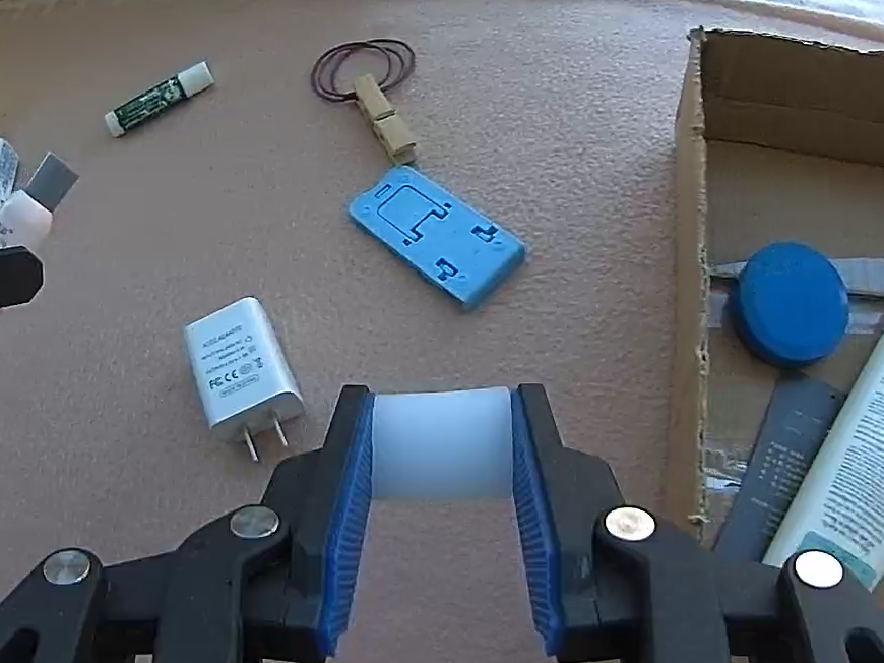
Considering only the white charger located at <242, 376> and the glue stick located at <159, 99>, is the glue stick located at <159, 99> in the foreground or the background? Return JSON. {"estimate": "the background"}
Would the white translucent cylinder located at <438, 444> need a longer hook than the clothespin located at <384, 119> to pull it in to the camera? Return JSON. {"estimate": "no"}
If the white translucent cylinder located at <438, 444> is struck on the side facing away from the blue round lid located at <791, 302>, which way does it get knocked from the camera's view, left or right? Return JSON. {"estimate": "right"}
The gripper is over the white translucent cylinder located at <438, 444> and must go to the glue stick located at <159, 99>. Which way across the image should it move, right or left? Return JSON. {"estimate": "left"}
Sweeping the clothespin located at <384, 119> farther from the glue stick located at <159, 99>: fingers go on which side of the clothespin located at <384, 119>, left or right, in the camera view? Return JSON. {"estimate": "left"}
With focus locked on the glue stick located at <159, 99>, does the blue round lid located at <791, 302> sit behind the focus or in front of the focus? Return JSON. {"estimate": "in front of the focus"}
